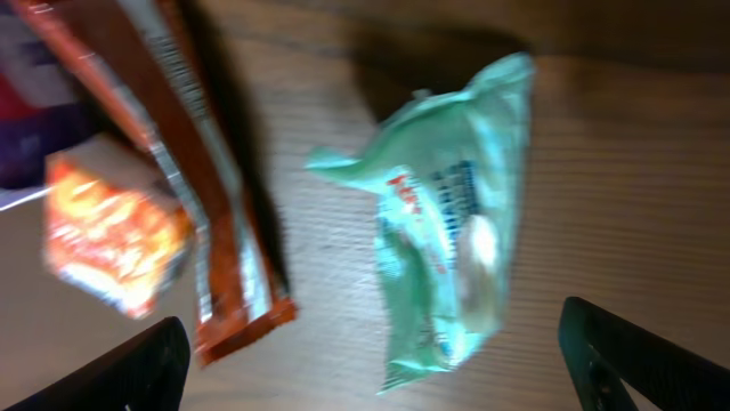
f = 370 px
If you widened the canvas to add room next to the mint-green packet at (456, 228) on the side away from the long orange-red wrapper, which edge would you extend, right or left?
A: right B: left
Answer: A
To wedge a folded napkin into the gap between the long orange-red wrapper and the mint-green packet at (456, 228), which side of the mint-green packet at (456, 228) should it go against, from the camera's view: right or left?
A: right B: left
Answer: B
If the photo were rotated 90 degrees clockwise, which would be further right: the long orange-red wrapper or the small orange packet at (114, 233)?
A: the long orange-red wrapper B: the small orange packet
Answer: A
